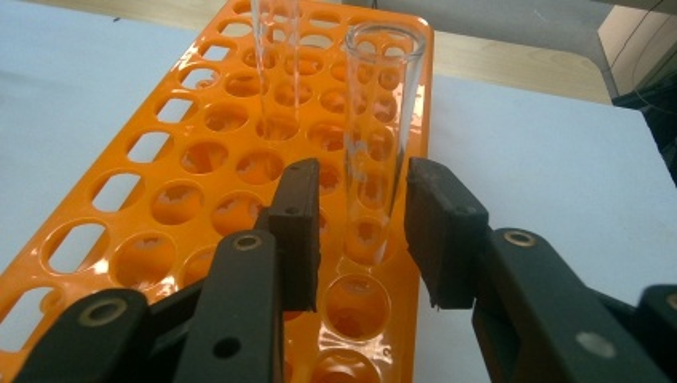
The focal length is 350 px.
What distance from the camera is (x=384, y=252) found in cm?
10.9

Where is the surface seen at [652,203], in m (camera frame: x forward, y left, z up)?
(0.193, -0.176, -0.007)

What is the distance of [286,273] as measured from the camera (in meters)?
0.076

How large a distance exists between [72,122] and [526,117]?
289 millimetres

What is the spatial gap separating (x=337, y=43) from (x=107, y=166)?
4.86 inches

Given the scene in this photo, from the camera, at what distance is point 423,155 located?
13.8 cm

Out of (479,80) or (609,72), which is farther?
(609,72)

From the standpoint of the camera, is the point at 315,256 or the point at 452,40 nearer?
the point at 315,256

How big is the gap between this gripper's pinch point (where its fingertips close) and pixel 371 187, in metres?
0.031

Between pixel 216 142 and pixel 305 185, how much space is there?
69 mm

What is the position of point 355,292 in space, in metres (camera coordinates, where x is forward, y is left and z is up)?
(0.104, -0.005, -0.031)

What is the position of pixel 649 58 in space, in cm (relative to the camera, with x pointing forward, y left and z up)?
(118.9, -107.1, 45.8)

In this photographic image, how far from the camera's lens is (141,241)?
112 millimetres

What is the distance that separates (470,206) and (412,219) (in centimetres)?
2.0

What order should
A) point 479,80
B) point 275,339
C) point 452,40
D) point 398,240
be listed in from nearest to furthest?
1. point 275,339
2. point 398,240
3. point 479,80
4. point 452,40

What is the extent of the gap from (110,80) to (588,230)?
0.305 metres

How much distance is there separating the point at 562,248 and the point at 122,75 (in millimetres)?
290

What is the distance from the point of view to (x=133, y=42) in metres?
0.260

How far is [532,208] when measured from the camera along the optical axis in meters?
0.188

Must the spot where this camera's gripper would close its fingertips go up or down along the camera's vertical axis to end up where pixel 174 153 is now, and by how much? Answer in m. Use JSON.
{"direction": "up", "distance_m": 0.021}

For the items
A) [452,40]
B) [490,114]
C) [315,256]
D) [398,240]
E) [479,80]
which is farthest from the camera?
[452,40]

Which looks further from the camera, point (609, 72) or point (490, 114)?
point (609, 72)

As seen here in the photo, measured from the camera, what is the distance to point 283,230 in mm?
74

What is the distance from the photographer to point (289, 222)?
73 mm

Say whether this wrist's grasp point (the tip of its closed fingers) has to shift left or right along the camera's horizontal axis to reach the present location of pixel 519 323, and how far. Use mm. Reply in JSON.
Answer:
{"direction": "right", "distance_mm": 21}

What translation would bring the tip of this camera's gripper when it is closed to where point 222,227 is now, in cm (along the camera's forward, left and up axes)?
(0.4, 4.8, -0.6)

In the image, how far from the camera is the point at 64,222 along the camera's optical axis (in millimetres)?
114
